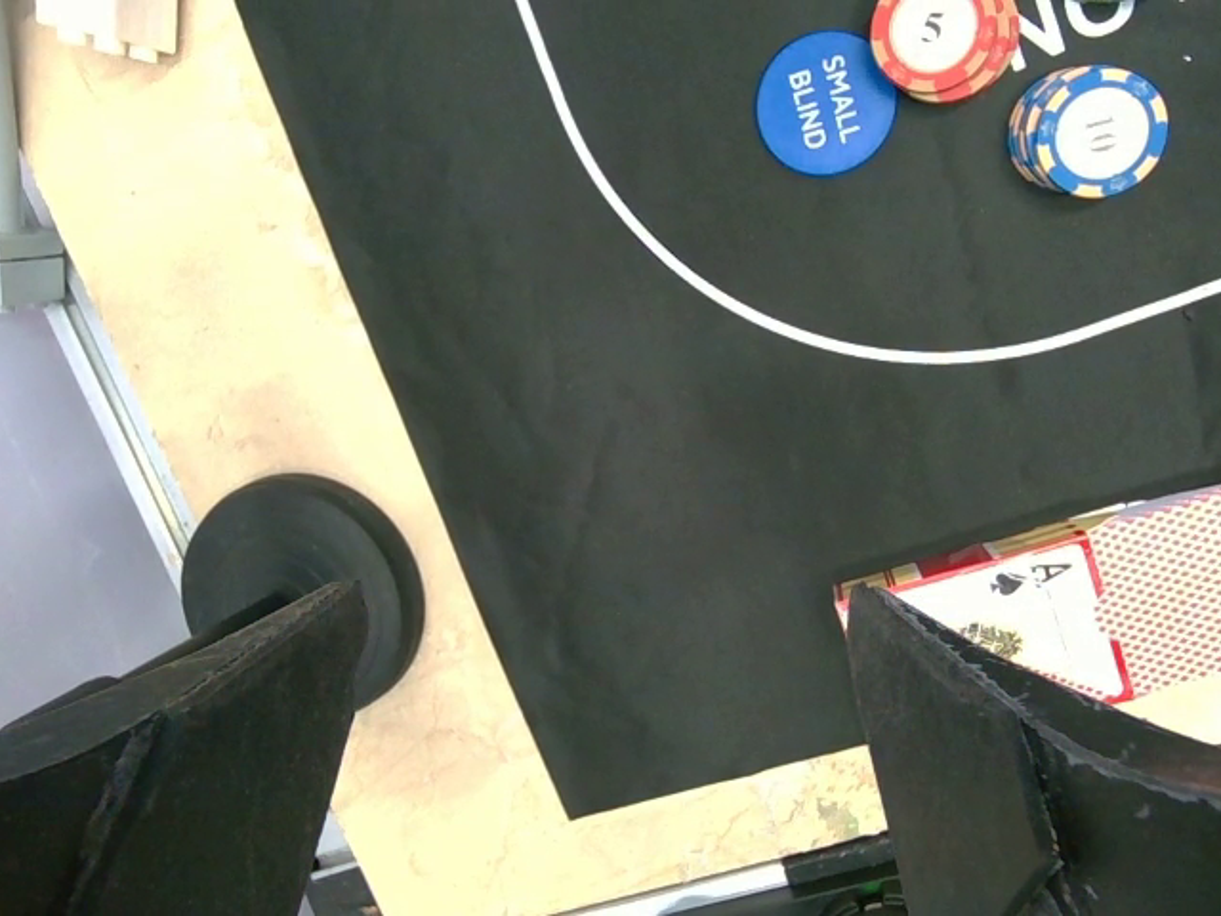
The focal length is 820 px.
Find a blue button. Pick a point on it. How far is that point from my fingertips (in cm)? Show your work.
Where the fingertips would meet: pixel (605, 600), depth ≈ 14.8 cm
Blue button: pixel (825, 100), depth ≈ 28.9 cm
Ahead = object depth - fingertip depth = 28.9 - 14.8 = 14.1 cm
Right of the fingertips ≈ 7.0 cm
Down from the fingertips ≈ -15.3 cm
Total distance = √(ahead² + right² + down²) = √(14.1² + 7.0² + (-15.3)²) = 22.0 cm
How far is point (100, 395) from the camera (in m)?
0.381
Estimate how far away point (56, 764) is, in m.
0.070
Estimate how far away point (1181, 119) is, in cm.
27.4
